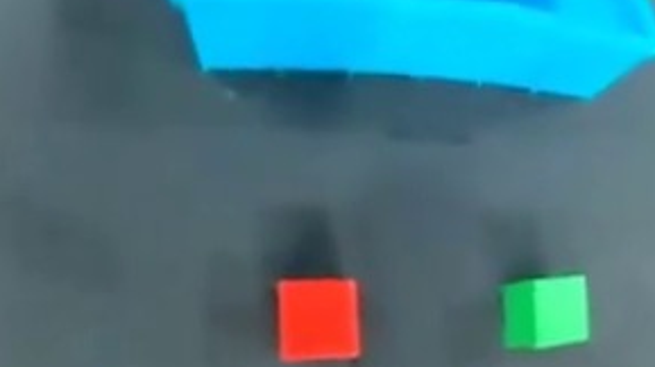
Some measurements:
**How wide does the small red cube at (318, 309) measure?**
Somewhere near 3.0 centimetres.

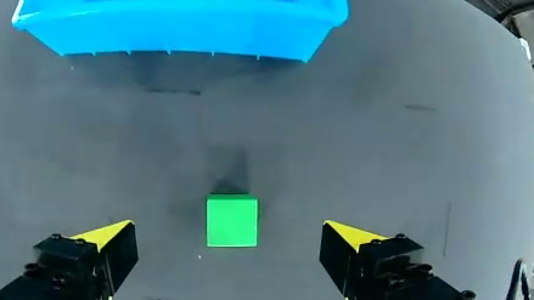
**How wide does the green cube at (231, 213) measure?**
Somewhere near 2.8 centimetres.

